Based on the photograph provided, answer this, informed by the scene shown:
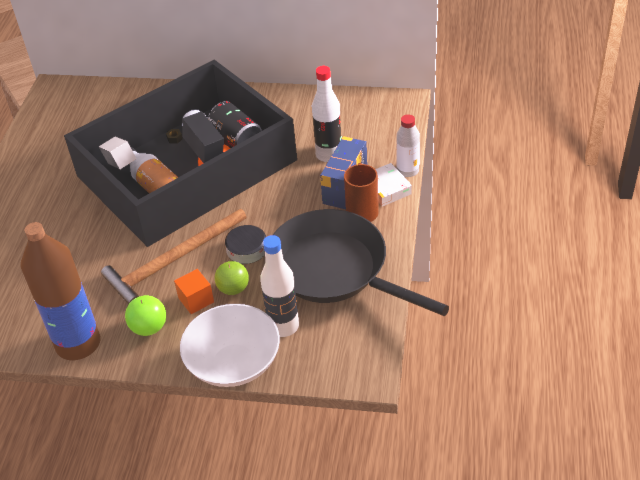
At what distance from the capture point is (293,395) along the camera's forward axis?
1.759m

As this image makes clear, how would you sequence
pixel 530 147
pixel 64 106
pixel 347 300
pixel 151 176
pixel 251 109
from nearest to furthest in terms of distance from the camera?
pixel 347 300, pixel 151 176, pixel 251 109, pixel 64 106, pixel 530 147

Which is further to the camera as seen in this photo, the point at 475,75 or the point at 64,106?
the point at 475,75

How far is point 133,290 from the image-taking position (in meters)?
1.929

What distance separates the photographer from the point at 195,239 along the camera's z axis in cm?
201.3

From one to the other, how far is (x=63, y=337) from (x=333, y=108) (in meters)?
0.741

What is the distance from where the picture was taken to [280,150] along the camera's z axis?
2.145 metres

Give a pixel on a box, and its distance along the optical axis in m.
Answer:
(391,185), 2.085 m

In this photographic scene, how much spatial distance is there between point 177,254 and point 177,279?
0.105 meters

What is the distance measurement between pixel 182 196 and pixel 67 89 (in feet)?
2.001

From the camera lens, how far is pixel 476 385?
102.09 inches

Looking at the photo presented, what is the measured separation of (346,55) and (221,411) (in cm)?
98.6

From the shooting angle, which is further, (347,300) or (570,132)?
(570,132)

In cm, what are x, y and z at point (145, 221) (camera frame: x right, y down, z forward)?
(-35.6, -3.8, 199.4)

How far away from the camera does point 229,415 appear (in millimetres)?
2575

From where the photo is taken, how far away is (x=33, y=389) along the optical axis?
2.672 meters

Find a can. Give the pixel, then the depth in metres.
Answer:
(232, 123), 2.116 metres

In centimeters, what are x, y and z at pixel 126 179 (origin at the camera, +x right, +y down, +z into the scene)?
(-43.3, -13.5, 218.6)

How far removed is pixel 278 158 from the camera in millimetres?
2155
